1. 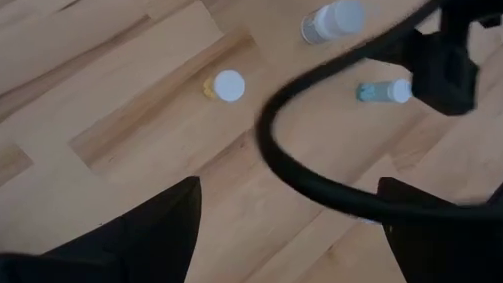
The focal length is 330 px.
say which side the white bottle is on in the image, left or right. right
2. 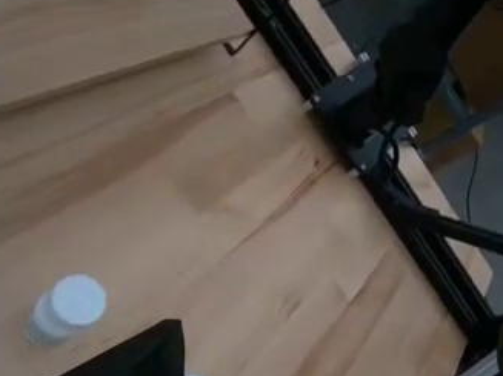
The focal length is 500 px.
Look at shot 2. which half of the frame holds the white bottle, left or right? left
